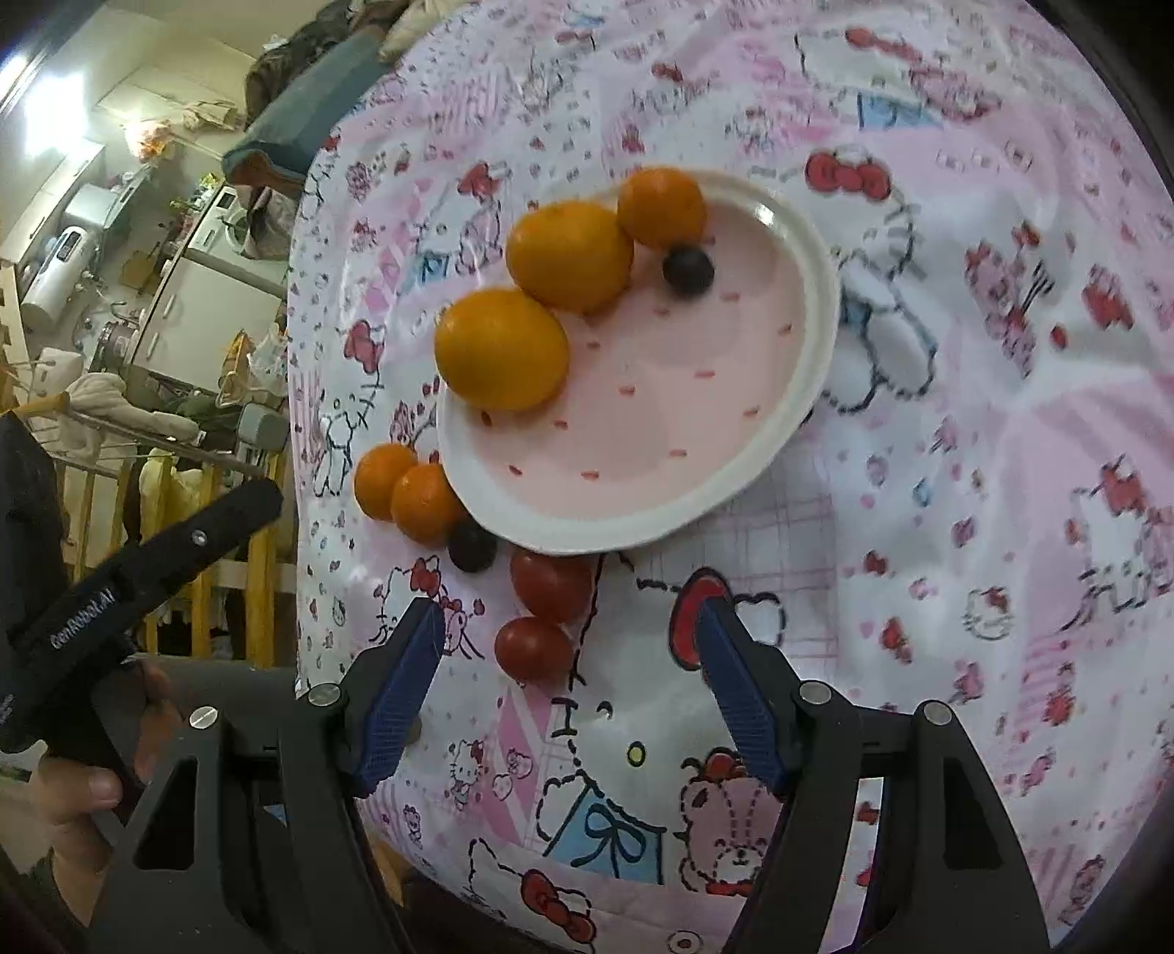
Input: What's the red tomato near (532,650)'s width?
Output: roughly 3.2 cm
Input: Please report the distance between the lens and the orange near (569,253).
Output: Estimated at 18.1 cm.
